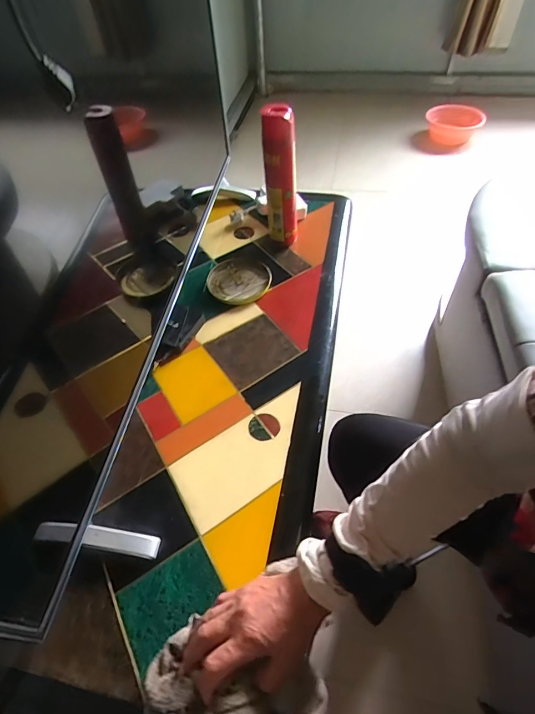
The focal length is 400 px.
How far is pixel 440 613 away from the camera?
0.78 meters

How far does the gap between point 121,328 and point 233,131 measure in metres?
2.10

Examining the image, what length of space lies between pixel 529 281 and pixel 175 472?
31.14 inches

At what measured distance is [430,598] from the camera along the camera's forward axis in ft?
2.61

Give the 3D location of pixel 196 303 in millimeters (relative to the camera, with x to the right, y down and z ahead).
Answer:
(-150, -113, 849)

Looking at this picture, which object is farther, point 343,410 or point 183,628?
point 343,410

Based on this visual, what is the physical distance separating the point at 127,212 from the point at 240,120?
71.26 inches

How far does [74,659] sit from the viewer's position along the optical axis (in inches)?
18.83

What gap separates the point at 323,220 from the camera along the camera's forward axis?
1064 millimetres

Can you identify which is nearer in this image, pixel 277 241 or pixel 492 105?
pixel 277 241

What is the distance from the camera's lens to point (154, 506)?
1.932 feet

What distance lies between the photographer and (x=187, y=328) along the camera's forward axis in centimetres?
77.6

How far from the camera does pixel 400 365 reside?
4.072ft

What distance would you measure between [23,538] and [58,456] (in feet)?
0.41

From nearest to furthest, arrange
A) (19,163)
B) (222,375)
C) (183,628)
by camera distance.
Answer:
(183,628), (222,375), (19,163)

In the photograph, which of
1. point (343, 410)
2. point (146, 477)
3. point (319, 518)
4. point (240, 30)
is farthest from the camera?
point (240, 30)

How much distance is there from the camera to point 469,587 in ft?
2.57

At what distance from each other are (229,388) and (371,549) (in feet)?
1.25

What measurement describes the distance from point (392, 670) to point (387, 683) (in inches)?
0.86

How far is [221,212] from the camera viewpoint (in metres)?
1.08

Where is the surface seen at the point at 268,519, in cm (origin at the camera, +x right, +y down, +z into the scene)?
(0.2, 22.8, 56.3)

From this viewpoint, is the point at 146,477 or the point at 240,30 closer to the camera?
the point at 146,477

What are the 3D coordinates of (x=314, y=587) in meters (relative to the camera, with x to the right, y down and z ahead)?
(0.049, 0.236, 0.412)
